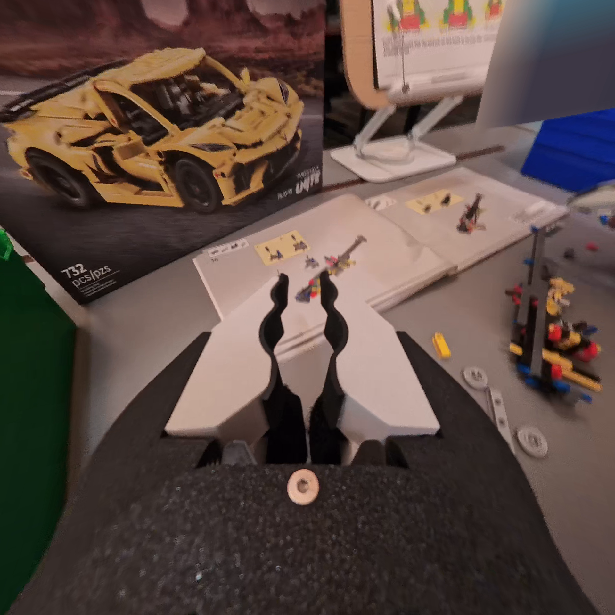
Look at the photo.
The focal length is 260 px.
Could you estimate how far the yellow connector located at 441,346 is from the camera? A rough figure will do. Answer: 24 cm, roughly.
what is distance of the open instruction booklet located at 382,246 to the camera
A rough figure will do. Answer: That's 33 cm.
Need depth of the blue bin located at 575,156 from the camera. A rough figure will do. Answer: The blue bin located at 575,156 sits about 42 cm away.
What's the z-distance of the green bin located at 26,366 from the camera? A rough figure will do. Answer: It's 17 cm away.
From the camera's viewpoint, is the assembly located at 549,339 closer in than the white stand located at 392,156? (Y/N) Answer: Y
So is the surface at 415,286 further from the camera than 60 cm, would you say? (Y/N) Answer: N
